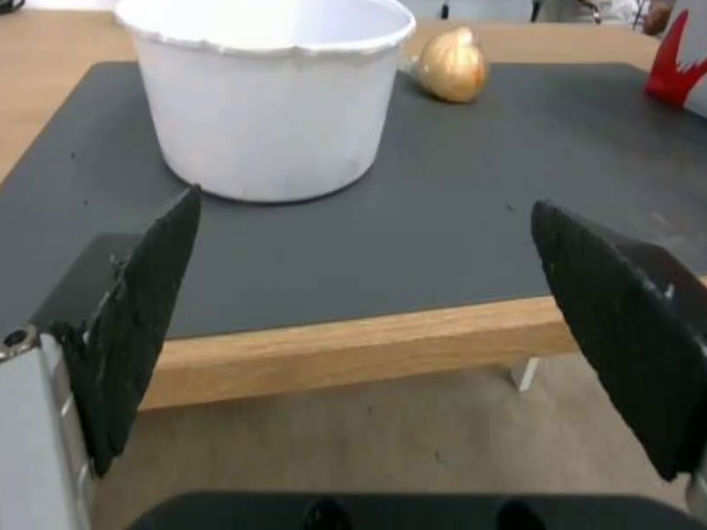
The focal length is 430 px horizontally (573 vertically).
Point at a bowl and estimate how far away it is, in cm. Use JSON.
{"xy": [266, 83], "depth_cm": 28.4}
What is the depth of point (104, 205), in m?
0.318
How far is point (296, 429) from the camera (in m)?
1.131
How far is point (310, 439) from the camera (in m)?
1.117
